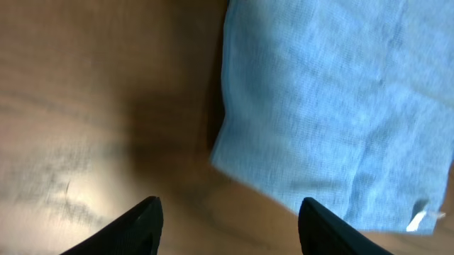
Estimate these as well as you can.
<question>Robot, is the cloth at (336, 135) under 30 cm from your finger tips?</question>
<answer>yes</answer>
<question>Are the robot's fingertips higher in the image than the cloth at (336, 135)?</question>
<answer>no</answer>
